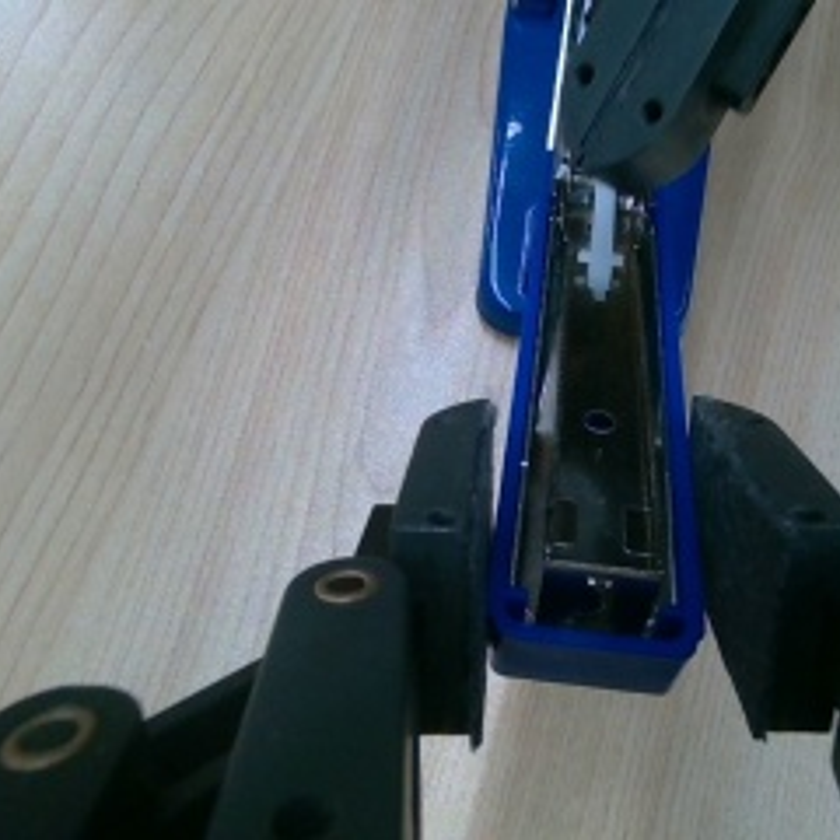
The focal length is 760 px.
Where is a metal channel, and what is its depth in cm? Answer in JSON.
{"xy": [596, 491], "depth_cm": 8.2}
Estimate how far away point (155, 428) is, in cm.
17.4
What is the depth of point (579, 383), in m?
0.094
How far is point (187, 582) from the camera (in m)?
0.164
